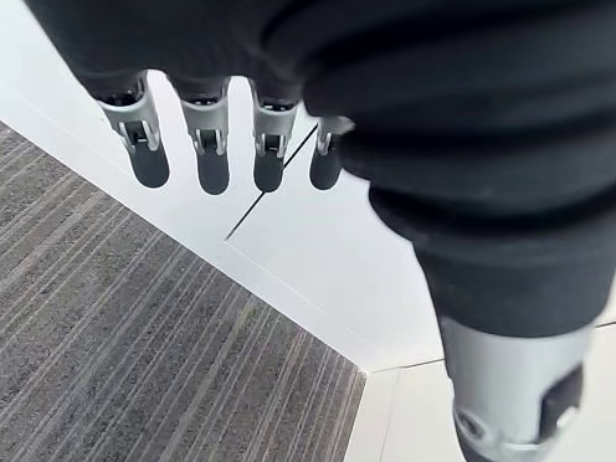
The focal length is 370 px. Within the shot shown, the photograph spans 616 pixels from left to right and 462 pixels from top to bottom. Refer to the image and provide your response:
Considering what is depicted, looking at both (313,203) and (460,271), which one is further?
(313,203)

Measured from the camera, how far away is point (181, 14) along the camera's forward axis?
2.72 inches

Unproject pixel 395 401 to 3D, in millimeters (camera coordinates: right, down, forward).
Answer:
(143, 279, 624)

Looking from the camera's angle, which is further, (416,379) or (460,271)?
(416,379)

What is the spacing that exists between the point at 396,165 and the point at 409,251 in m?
0.37

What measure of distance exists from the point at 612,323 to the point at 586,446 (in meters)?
0.12

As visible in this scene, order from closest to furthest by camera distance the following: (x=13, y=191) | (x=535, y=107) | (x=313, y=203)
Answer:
1. (x=535, y=107)
2. (x=313, y=203)
3. (x=13, y=191)

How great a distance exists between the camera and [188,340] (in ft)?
1.98

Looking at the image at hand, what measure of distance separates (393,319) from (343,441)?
0.27 meters

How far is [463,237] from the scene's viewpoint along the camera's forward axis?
64 millimetres

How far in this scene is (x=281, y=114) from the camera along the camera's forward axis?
14.5cm

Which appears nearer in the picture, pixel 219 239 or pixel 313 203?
pixel 313 203

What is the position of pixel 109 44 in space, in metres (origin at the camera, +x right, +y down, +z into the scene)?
(-0.041, -0.038, 0.077)

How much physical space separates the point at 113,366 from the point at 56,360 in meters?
0.07

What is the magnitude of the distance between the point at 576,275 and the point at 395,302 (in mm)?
465

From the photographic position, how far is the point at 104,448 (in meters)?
0.50

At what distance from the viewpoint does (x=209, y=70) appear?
84mm

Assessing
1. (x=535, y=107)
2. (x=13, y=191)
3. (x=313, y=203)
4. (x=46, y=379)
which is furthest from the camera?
(x=13, y=191)

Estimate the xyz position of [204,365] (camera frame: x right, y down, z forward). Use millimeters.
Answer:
(-165, 213, 600)

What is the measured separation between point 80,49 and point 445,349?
0.10 metres

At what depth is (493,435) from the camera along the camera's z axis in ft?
0.26

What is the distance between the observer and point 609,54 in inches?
1.96

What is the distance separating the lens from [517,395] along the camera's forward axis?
0.227 ft
